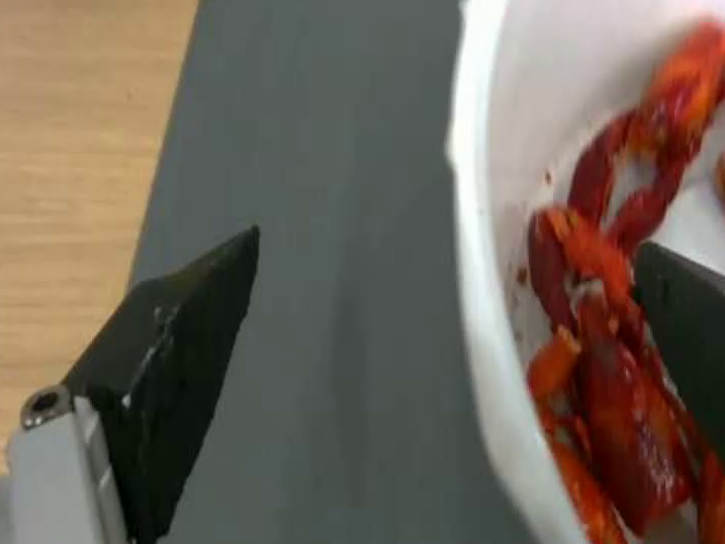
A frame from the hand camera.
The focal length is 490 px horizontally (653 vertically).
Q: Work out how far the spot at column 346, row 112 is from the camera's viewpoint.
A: Approximately 246 mm.
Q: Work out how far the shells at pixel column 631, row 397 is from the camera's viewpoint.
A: Approximately 145 mm.
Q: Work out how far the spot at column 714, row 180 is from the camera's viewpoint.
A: Approximately 190 mm.
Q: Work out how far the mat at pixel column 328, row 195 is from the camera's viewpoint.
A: Approximately 228 mm.
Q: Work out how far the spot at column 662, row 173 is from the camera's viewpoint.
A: Approximately 186 mm.
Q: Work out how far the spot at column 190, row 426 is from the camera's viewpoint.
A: Approximately 100 mm.
